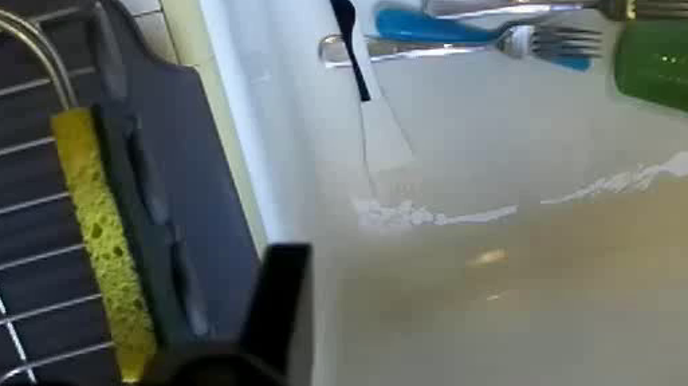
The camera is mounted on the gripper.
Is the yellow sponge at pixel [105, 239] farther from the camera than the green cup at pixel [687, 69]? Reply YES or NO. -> NO
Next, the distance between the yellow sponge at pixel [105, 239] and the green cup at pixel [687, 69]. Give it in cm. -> 39.7
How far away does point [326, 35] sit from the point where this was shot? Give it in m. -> 0.630
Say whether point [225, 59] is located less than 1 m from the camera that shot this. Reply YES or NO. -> YES
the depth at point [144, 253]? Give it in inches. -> 16.0
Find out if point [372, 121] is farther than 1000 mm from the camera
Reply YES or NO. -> NO
